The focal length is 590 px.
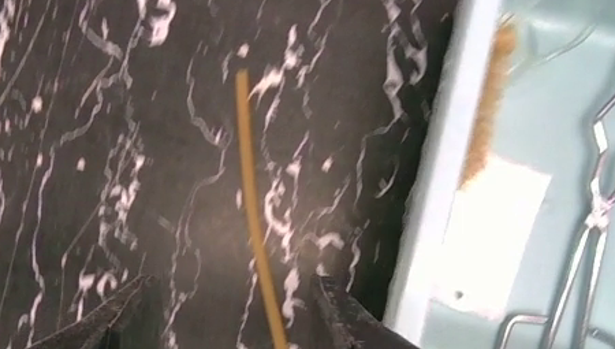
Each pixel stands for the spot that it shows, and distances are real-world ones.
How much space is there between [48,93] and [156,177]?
3.49 inches

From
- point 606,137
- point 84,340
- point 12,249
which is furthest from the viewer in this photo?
point 606,137

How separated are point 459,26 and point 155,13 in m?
0.208

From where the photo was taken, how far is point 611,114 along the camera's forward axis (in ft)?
1.283

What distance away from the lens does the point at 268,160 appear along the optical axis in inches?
14.76

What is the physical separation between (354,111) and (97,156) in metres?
0.165

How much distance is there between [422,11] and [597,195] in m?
0.159

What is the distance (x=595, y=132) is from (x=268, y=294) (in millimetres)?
228

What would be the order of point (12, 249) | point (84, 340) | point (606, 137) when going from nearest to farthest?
1. point (84, 340)
2. point (12, 249)
3. point (606, 137)

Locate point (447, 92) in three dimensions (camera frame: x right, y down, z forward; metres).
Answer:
(0.056, -0.033, 0.250)

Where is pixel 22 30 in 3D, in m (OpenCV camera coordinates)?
(-0.185, -0.093, 0.376)

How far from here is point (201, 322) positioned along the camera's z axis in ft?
1.171

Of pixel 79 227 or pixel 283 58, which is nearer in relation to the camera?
pixel 79 227

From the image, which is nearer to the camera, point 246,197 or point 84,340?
point 84,340

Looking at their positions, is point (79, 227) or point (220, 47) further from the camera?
point (220, 47)

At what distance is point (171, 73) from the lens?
1.245 feet

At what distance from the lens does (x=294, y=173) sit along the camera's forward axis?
375mm

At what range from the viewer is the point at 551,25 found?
396 millimetres

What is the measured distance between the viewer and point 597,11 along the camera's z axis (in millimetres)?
393

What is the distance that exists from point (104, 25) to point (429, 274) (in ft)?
0.890

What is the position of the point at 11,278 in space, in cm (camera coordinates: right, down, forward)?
(-18.5, 6.5, 35.2)

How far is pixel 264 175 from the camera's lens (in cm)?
37.3

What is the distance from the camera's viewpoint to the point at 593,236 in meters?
0.377
